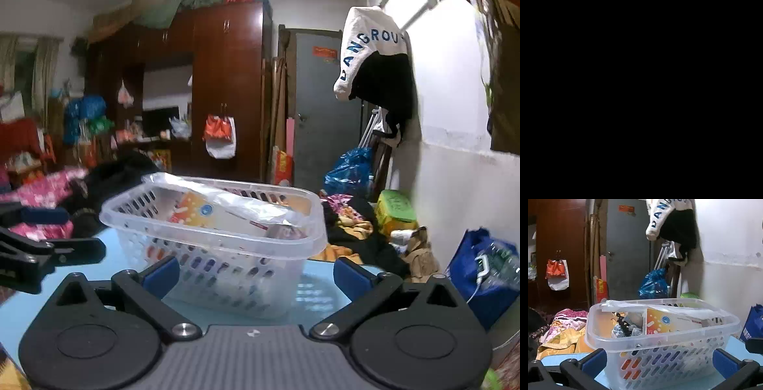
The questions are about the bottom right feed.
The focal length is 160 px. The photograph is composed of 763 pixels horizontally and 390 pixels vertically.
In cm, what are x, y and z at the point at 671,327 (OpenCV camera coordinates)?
(4.7, 5.9, 29.2)

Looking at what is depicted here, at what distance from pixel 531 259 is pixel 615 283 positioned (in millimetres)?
1610

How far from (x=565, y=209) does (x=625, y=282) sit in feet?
5.048

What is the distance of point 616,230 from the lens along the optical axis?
2494mm

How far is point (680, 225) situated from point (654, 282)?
2.124 ft

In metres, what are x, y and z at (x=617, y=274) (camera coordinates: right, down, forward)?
(-0.463, -0.322, 2.660)

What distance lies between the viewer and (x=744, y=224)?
0.835m

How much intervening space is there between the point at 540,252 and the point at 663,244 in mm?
1746

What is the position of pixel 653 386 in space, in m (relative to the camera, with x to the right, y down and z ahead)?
(0.013, 0.163, 0.262)

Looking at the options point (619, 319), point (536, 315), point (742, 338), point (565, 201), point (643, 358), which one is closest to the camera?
point (643, 358)

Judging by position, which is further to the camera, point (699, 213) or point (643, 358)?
point (699, 213)

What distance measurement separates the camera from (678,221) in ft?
4.205

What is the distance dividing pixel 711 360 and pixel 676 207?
1.342m

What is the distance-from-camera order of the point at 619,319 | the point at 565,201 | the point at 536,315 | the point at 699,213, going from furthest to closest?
1. the point at 565,201
2. the point at 699,213
3. the point at 536,315
4. the point at 619,319

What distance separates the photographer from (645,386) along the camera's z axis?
10.12 inches

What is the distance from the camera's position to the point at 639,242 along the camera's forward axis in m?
2.658

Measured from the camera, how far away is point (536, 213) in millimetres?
1812

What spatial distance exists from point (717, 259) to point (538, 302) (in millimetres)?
2408

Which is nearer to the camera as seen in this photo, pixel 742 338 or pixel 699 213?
pixel 742 338

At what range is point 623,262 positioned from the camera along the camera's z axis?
264.9 cm

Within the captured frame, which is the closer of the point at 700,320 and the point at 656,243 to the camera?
the point at 700,320

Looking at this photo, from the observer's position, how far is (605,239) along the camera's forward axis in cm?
249.8

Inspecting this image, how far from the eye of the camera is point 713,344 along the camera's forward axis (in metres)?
0.265
